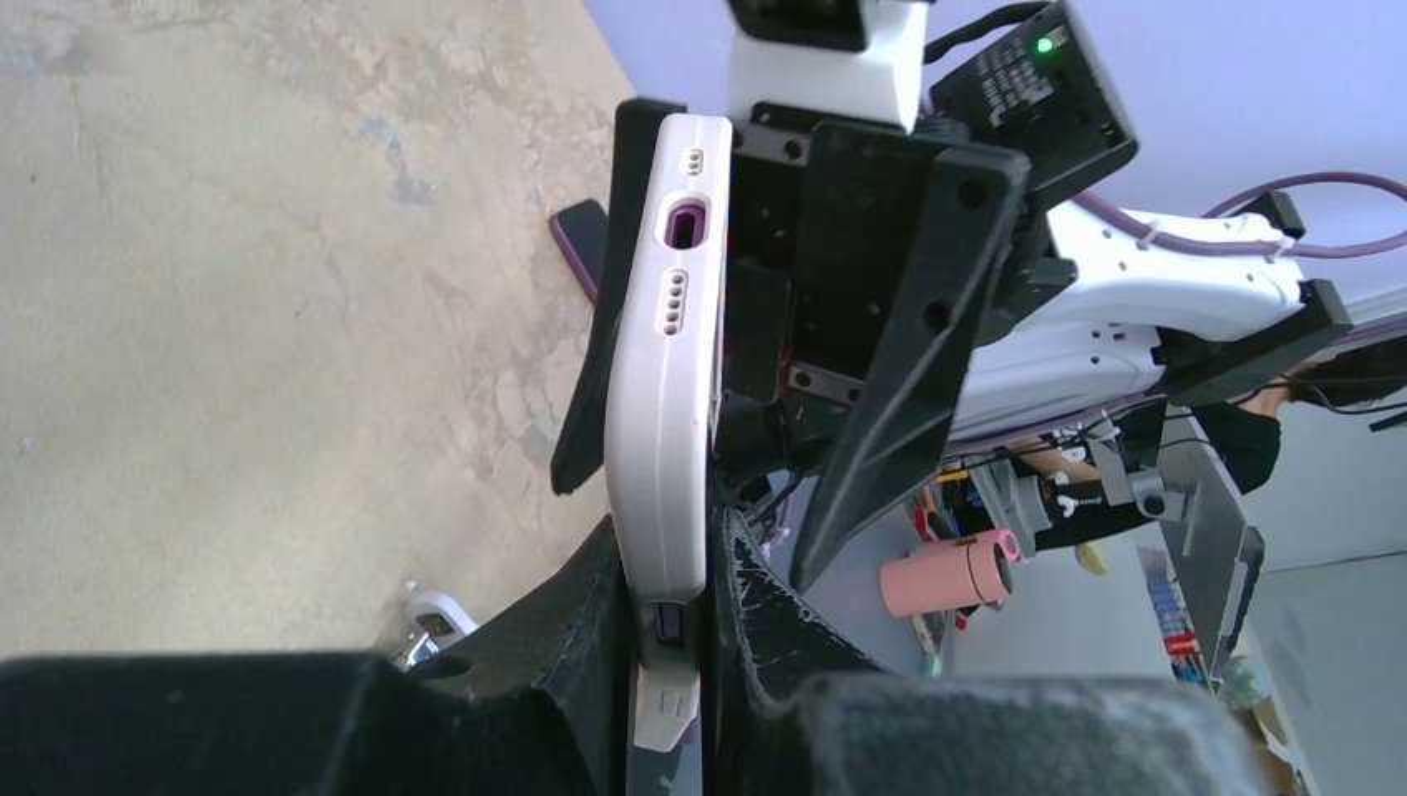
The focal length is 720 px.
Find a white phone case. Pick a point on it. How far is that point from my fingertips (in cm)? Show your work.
Where the fingertips would meet: at (676, 525), depth ≈ 14.8 cm
White phone case: at (661, 398), depth ≈ 8.2 cm
Forward = object depth − fingertip depth = 8.2 − 14.8 = -6.6 cm
Right of the fingertips ≈ 0.2 cm
Down from the fingertips ≈ -2.6 cm
Distance = √(forward² + right² + down²) = √((-6.6)² + 0.2² + (-2.6)²) = 7.1 cm
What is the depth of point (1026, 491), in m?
1.470
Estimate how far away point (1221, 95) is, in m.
0.608
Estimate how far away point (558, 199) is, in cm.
53.7
